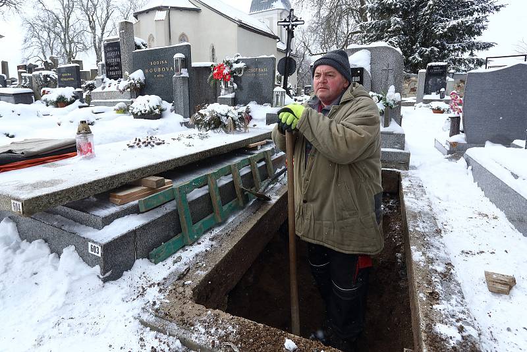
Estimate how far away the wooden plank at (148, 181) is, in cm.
256.1
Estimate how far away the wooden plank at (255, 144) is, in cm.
451.2
